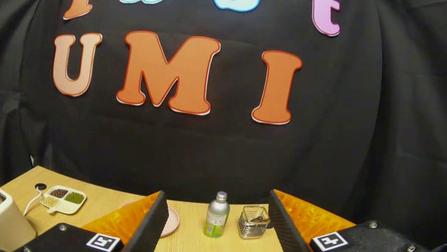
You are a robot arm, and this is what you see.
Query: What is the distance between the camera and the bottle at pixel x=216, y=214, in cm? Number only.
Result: 46.5
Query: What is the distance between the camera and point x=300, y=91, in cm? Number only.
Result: 71.8
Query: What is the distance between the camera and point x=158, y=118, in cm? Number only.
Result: 71.0
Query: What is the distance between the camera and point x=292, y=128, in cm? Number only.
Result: 74.1
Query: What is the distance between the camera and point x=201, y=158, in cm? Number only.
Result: 74.5
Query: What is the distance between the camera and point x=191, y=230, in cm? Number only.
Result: 52.8
